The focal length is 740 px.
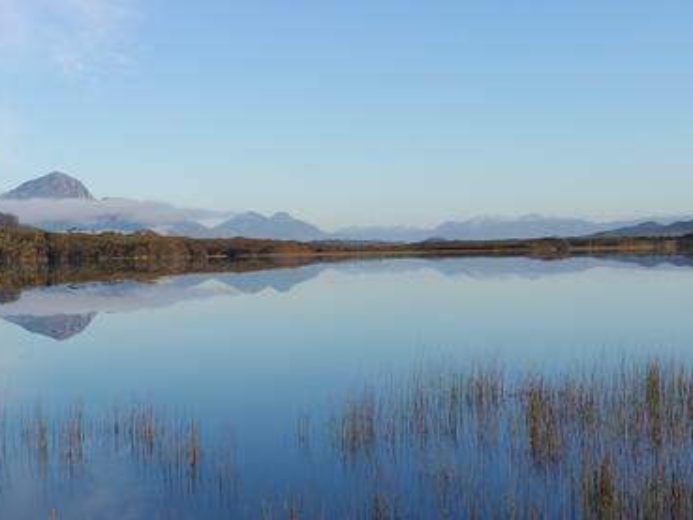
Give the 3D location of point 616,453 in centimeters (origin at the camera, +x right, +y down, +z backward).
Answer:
(373, 269, -1061)

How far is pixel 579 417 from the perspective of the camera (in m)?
12.7

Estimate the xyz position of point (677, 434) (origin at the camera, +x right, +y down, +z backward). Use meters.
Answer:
(4.87, 2.60, -11.42)

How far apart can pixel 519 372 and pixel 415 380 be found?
11.7 feet

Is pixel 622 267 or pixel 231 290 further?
pixel 622 267

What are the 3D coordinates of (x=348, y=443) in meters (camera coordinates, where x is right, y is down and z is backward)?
(0.01, 2.99, -12.03)

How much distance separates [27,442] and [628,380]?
11903 mm

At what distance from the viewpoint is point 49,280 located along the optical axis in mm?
74789

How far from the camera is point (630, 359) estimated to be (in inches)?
756

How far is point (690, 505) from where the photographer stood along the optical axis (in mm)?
7977

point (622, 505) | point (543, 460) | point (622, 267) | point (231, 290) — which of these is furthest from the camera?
point (622, 267)

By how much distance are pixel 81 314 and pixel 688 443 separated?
32340 millimetres

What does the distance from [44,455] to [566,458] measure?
26.4ft

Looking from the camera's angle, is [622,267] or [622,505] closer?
[622,505]

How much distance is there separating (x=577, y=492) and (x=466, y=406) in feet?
16.9

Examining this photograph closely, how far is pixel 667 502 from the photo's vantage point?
8.20 metres

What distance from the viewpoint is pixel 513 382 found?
55.8ft

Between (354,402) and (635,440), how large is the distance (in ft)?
16.1

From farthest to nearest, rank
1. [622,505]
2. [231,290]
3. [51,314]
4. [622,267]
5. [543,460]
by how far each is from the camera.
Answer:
[622,267] > [231,290] > [51,314] > [543,460] > [622,505]

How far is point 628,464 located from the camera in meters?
10.0

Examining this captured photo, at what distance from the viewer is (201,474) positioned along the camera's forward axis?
10699mm

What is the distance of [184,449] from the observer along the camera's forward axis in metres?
11.8
